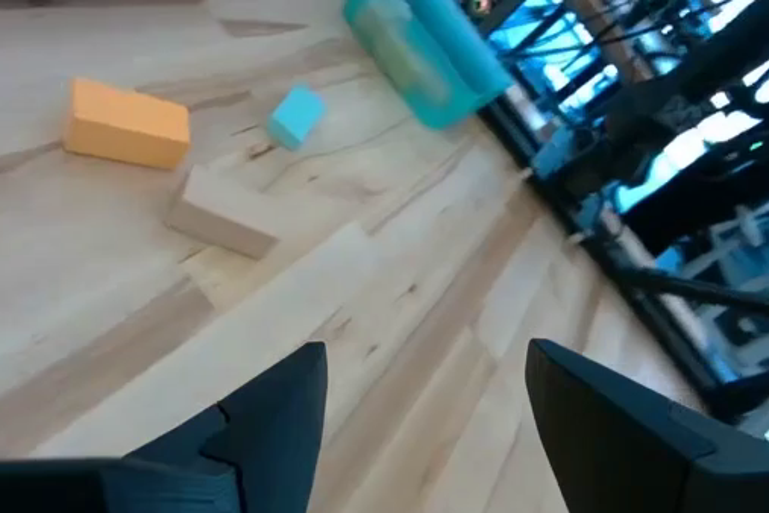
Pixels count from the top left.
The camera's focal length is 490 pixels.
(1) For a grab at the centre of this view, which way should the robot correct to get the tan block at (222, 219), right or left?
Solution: left
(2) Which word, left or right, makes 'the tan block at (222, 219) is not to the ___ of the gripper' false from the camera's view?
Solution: left
